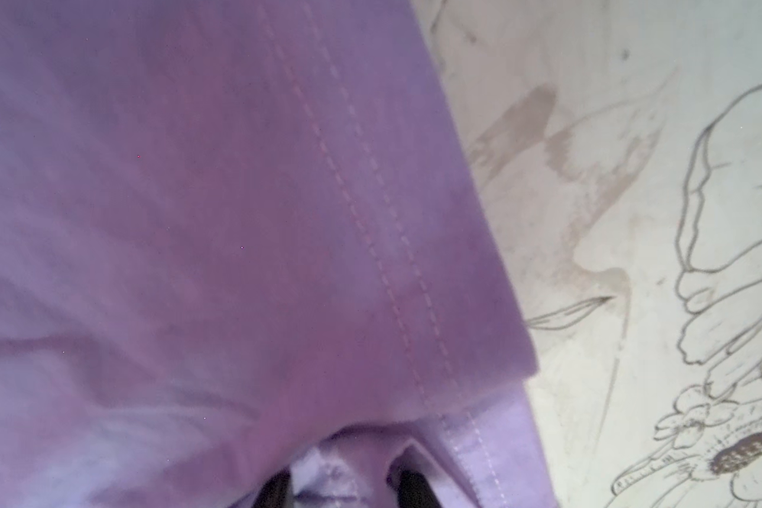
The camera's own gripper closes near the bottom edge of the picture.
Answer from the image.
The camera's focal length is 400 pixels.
<question>what's the in-plane offset to the lavender cloth near (143, 258) from the tool tip's line
A) right by 3.7 centimeters, then down by 5.8 centimeters
B) right by 3.7 centimeters, then up by 5.8 centimeters
C) left by 3.7 centimeters, then up by 5.8 centimeters
D) left by 3.7 centimeters, then down by 5.8 centimeters</question>
<answer>C</answer>
